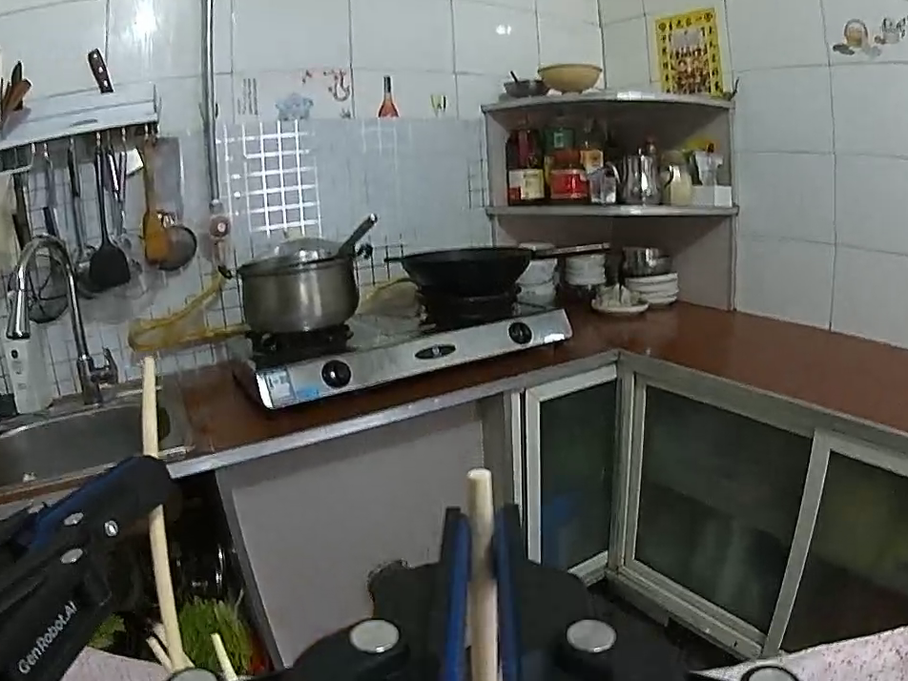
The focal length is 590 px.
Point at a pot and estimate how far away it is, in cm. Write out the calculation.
Position in the image: (287, 296)
Edges: (302, 259), (309, 331)
Size in the image = √((309 − 302)² + (331 − 259)²) = 72 px
Real size ≈ 14.1 cm
Depth = focal length × real size / size in the image = 590 × 14.1 / 72 = 115.5 cm
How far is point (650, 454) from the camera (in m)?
1.374
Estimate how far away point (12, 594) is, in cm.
9.3
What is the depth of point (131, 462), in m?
0.179
